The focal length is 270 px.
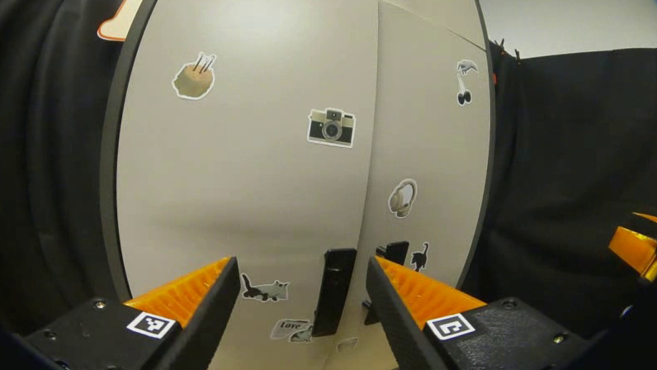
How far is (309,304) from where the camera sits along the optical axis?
0.291 meters

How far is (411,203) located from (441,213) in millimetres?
69

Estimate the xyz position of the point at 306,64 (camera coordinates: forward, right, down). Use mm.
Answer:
(240, -21, -137)

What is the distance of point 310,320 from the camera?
299 mm

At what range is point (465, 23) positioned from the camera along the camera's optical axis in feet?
1.126

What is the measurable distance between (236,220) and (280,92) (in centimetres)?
14.7

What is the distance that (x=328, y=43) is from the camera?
0.245 metres

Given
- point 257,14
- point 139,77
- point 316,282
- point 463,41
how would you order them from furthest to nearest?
point 463,41
point 316,282
point 257,14
point 139,77

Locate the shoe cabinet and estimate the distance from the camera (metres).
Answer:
[306,174], 0.259 metres

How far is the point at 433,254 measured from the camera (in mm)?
373

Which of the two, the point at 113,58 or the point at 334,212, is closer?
the point at 334,212

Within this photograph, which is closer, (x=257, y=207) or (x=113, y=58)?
(x=257, y=207)

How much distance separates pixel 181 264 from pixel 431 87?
386 mm

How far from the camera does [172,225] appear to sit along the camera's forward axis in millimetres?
215

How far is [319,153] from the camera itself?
261 mm

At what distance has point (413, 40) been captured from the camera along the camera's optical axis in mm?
299

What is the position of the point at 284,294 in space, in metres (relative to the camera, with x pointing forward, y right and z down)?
(0.275, -0.047, 0.143)

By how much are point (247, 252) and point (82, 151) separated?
0.518m
